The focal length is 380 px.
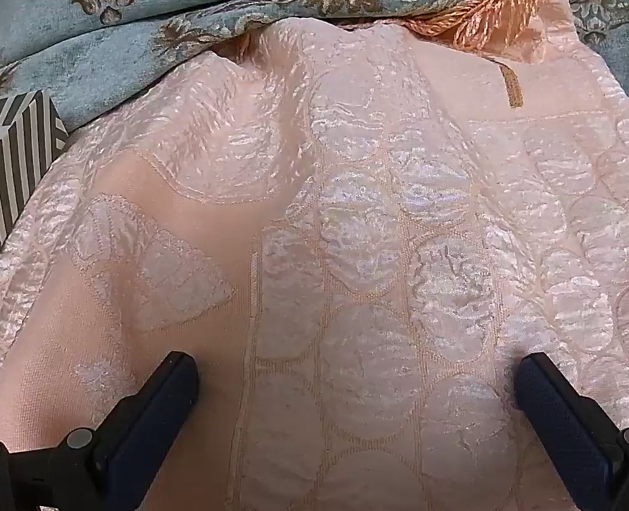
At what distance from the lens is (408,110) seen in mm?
140

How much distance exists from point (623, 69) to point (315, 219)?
0.266 m

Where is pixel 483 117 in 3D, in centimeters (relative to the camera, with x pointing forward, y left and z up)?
(14.8, -7.4, 6.2)

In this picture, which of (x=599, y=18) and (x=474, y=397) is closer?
(x=474, y=397)

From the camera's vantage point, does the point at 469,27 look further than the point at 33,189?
Yes

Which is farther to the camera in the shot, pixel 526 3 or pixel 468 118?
pixel 526 3

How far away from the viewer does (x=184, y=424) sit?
98 mm

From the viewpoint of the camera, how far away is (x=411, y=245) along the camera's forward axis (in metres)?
0.118

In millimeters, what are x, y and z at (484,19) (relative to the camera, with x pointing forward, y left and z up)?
(180, -101, 146)

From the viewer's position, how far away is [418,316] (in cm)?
10.7

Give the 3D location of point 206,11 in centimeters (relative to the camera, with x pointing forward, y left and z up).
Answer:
(18.7, 6.9, 14.7)

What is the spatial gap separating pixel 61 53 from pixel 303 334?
0.897 feet

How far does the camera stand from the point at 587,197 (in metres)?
0.126

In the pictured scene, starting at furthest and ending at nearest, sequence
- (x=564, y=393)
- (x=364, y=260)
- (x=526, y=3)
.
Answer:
(x=526, y=3)
(x=364, y=260)
(x=564, y=393)

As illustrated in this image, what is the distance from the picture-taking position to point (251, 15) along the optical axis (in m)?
0.174

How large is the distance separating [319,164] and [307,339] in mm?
58

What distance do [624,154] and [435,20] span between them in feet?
0.444

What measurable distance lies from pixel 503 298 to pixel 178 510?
116 millimetres

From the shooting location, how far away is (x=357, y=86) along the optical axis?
14.0cm

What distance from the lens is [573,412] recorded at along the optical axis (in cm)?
6.6

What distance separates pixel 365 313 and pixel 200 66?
14.8cm

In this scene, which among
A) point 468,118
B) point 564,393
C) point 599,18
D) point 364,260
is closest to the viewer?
point 564,393

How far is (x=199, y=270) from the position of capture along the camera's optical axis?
0.120 meters
